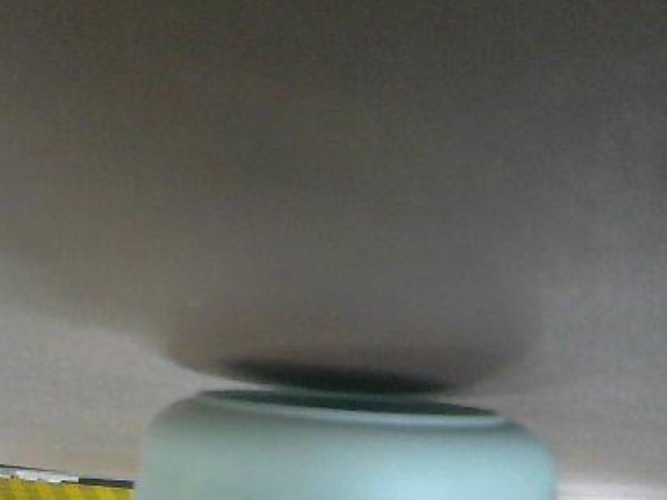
Which is the more faraway one, the surface at x=168, y=486 or the surface at x=161, y=215? -> The surface at x=168, y=486.
Which is the more faraway one, the surface at x=388, y=488 or the surface at x=589, y=138? -> The surface at x=388, y=488.
Which is the more faraway one, the surface at x=492, y=72 or the surface at x=496, y=234? -> The surface at x=496, y=234.
